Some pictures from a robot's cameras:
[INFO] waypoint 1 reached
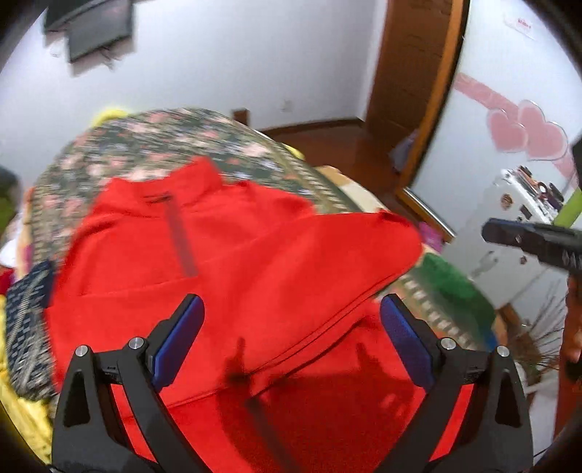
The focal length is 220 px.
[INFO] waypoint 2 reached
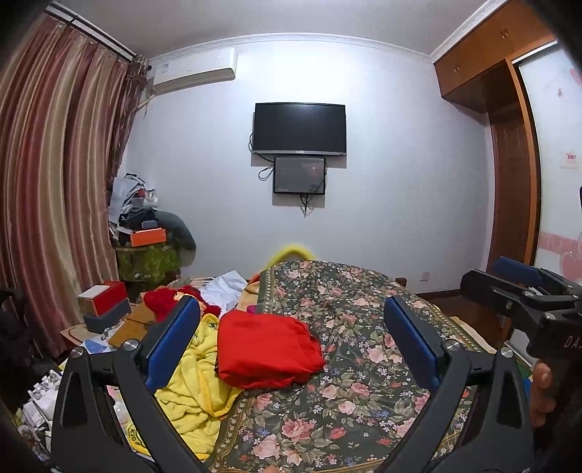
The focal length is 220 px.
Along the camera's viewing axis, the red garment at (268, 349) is 48.9 cm out.
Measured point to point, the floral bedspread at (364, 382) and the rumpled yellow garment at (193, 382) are 40.8 cm apart.
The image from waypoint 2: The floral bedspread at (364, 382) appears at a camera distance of 42.1 cm.
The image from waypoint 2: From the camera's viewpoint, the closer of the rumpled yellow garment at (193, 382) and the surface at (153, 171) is the rumpled yellow garment at (193, 382).
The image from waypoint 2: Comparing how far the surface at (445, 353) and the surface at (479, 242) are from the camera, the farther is the surface at (479, 242).
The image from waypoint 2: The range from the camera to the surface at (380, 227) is 181.9 cm.
